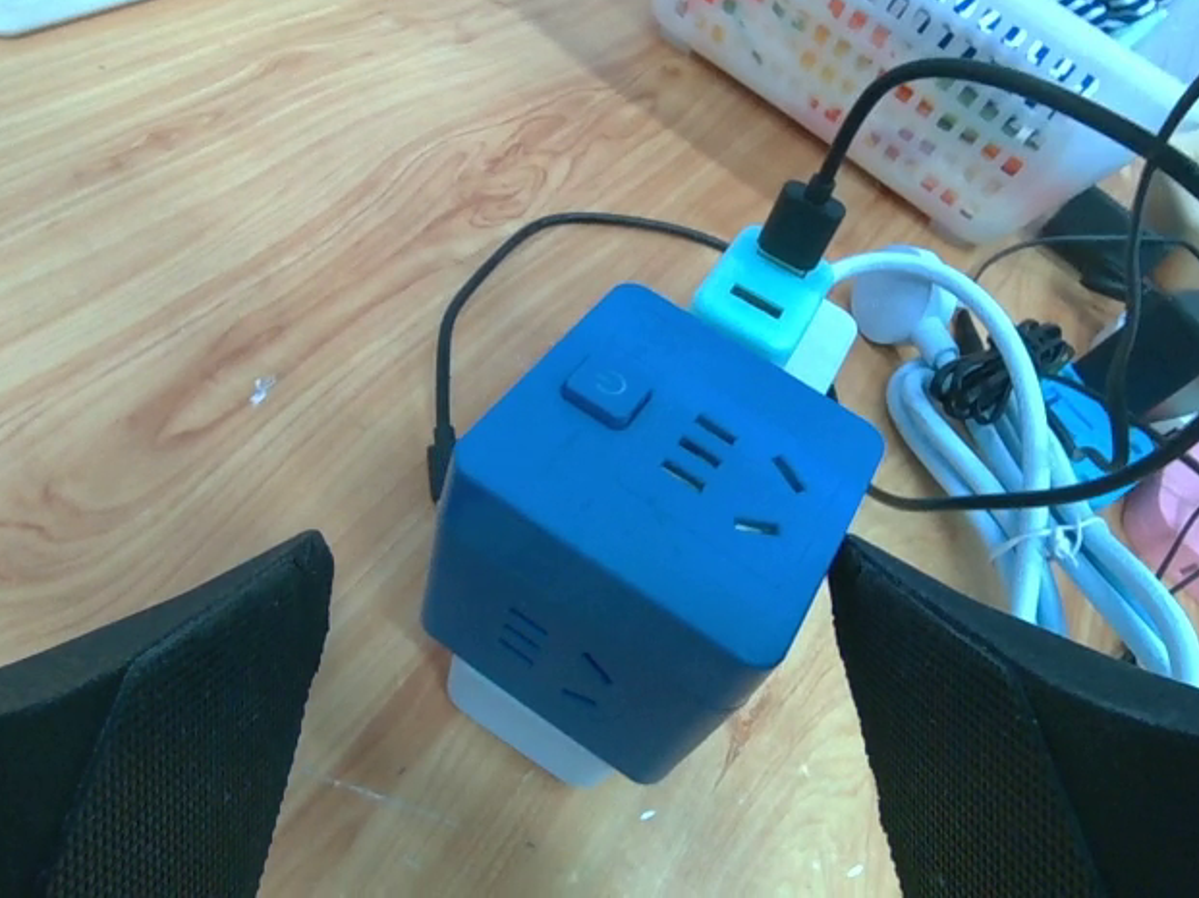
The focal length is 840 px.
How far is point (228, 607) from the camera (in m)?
0.107
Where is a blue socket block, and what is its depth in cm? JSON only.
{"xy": [657, 481], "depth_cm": 13.1}
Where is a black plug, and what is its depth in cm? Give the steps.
Pixel: (806, 217)
Edges: (781, 262), (820, 189)
Apparent size = sqrt((820 - 781)^2 + (262 - 189)^2) = 83 px
Physical size ≈ 1.8 cm
Depth = focal length * physical size / apparent size = 840 * 1.8 / 83 = 18.2 cm
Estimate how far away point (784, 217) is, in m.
0.190
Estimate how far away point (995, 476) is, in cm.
26.6
